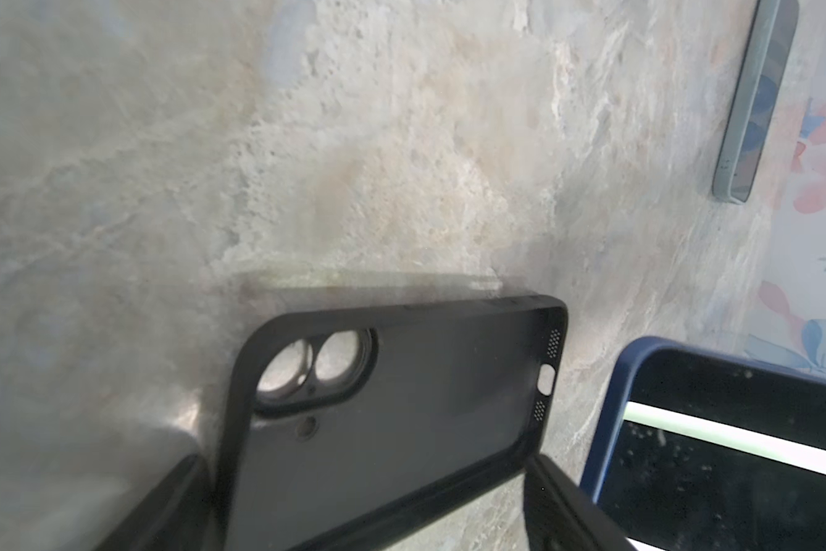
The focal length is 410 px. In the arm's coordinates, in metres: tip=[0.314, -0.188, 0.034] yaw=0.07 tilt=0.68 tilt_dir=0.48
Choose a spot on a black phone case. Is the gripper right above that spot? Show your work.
Black phone case: pixel (435, 429)
Where the gripper would land: (312, 428)
Offset right in the picture ~ 0.049 m
Offset up in the picture ~ -0.021 m
Picture right, in the arm's axes = (cos(yaw), sin(yaw)) = (cos(0.07), sin(0.07)) = (0.998, 0.070)
Picture up, in the arm's axes = (-sin(yaw), cos(yaw)) = (-0.070, 0.998)
Move = offset right * picture right + offset up * picture up = 0.049 * (0.998, 0.070) + (-0.021) * (-0.070, 0.998) = (0.050, -0.018) m
New position = tip + move = (0.314, -0.188) + (0.050, -0.018) = (0.364, -0.206) m
Length of the move = sqrt(0.050**2 + (-0.018)**2) = 0.053 m
Lined up (within 0.02 m)? 0.053 >= 0.02, so no
